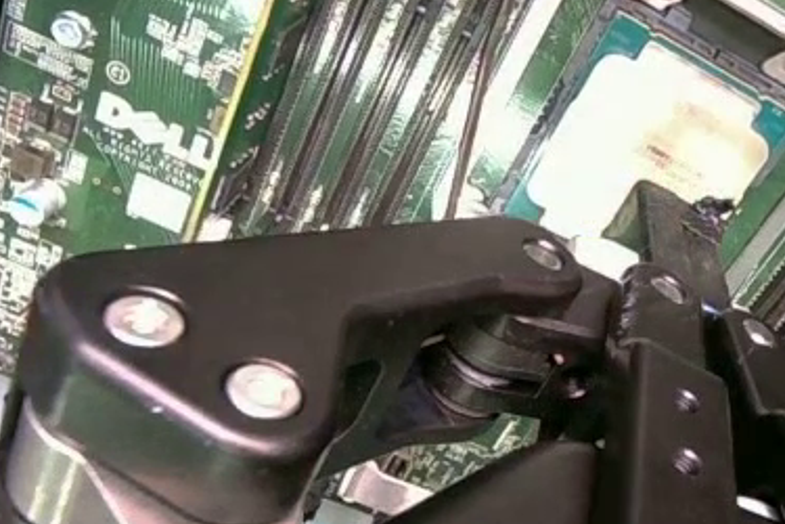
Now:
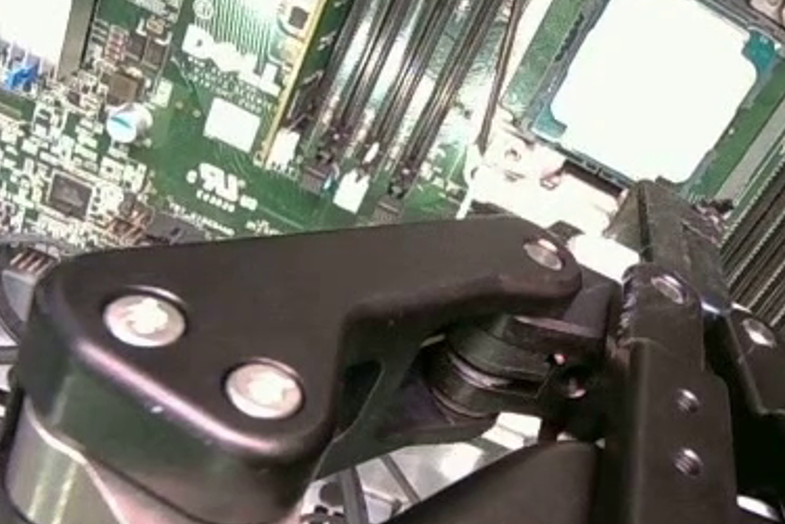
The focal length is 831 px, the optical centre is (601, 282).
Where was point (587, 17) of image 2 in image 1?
[568, 84]
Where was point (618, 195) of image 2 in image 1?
hidden
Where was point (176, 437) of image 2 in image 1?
on the gripper
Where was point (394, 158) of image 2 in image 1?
hidden
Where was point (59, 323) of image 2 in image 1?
on the gripper
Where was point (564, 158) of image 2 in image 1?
hidden
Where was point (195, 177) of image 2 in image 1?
hidden
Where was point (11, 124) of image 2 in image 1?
out of view
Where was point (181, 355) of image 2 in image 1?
on the gripper
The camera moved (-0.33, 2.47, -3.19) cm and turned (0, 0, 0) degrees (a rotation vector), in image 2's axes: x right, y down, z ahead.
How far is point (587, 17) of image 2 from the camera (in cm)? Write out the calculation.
Same point in image 1: (568, 84)
Lens distortion: small
Corrected for the turn = (568, 84) rotated by (0, 0, 0) degrees = (568, 84)
Disparity in y = 84 - 17 = 67 px
Pixels from centre = 84 - 282 = -198 px
Depth = (focal length · move down - pixels from centre · move ahead) / disparity = (831 · 2.47 - (-198) · (-3.19)) / 67 = (2052.57 - 631.62) / 67 = 1420.95 / 67 = 21.2 cm
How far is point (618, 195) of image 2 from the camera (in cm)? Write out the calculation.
Same point in image 1: hidden, so can't triangulate
Estimated depth ≈ 23.2 cm
